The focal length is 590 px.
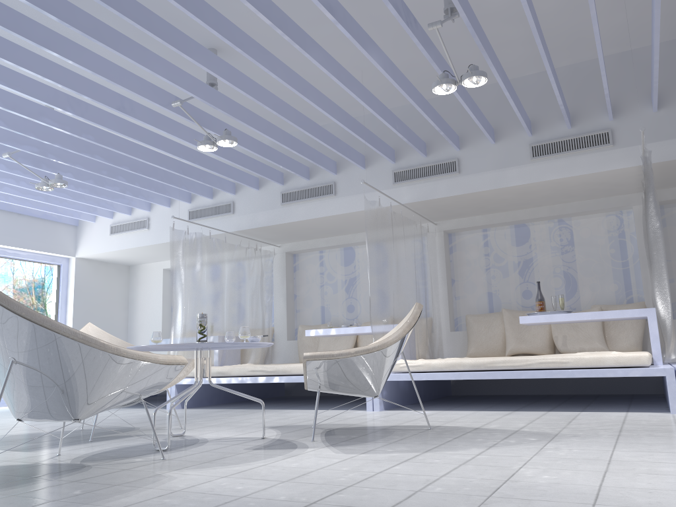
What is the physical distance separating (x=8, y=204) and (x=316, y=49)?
5394mm

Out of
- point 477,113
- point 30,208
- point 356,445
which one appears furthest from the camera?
point 30,208

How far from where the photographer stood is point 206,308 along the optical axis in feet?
21.2

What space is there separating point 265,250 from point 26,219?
319cm

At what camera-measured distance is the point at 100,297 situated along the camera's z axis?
8646mm

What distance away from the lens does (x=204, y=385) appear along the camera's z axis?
621 cm

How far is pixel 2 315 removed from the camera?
7.63ft

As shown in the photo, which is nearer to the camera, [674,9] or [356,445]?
[356,445]

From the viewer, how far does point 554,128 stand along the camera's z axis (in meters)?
5.48

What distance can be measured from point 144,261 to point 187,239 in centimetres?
287

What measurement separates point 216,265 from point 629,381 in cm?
450

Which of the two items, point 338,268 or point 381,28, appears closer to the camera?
point 381,28

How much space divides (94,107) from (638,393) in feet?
18.6

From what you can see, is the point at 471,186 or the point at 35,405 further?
the point at 471,186

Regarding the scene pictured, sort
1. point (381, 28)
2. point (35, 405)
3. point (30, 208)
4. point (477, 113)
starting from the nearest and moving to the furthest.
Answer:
point (35, 405) < point (381, 28) < point (477, 113) < point (30, 208)

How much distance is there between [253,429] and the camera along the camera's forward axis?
12.5ft

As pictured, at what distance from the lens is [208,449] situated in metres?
2.96

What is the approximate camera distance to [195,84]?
4500 millimetres

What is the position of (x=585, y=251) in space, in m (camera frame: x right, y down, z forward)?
(2.67, -0.02, 6.31)

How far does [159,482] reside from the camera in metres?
2.17

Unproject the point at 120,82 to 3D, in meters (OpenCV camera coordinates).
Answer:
(-1.59, -1.25, 4.29)

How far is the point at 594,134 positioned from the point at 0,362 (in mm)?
4921

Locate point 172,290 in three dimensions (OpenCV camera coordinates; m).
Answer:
(-1.73, 0.38, 6.12)
